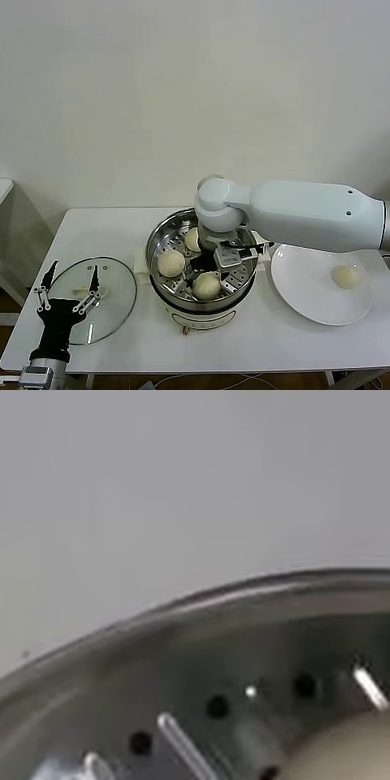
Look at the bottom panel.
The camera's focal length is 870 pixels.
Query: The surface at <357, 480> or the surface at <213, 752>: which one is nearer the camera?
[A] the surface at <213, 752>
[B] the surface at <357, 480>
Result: A
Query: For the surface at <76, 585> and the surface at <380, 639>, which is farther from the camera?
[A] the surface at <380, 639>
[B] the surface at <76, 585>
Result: B
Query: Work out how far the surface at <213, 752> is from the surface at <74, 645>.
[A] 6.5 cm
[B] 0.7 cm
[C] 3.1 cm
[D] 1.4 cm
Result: A
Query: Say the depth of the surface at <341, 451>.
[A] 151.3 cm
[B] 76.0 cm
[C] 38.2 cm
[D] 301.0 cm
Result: C
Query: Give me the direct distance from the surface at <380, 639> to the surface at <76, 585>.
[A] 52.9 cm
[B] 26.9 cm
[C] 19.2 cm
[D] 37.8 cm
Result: C
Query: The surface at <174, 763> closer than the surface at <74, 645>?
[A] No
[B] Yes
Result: A
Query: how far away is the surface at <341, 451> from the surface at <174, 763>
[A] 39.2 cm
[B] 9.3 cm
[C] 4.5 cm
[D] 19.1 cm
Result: D
